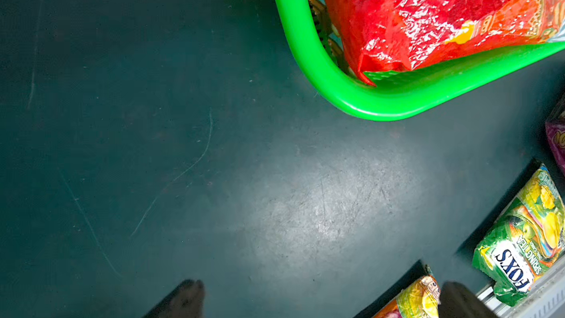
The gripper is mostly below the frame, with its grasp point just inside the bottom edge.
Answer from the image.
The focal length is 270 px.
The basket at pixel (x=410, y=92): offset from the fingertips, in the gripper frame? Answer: Right 5.5 cm / up 4.0 cm / forward 10.3 cm
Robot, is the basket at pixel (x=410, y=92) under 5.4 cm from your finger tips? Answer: No
